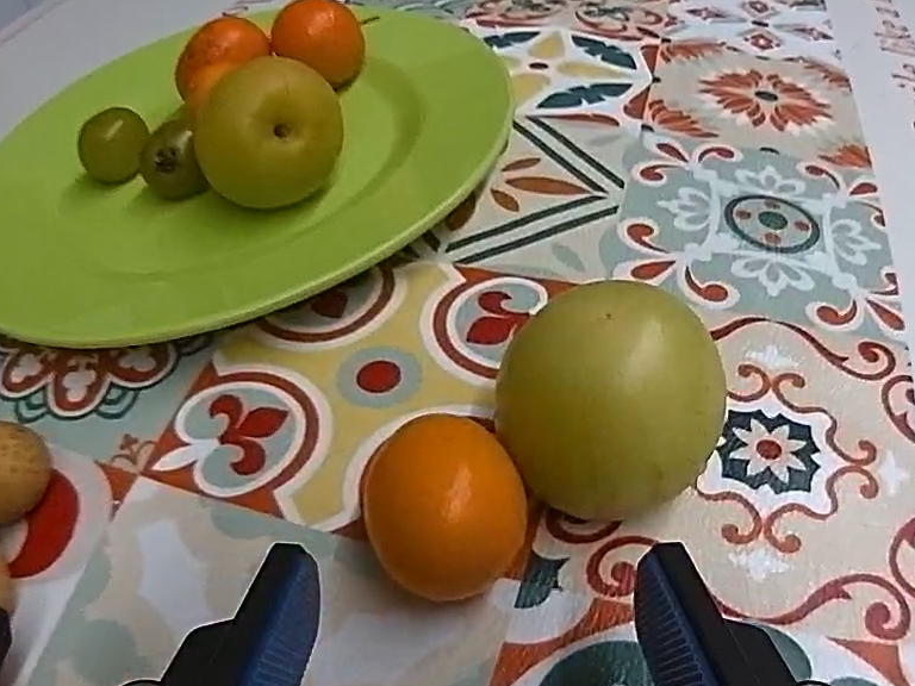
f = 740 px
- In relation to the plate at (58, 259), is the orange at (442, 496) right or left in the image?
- right
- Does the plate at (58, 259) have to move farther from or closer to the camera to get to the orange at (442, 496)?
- closer
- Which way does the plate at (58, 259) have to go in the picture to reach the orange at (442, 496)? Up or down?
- down
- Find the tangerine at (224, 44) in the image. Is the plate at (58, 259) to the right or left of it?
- left
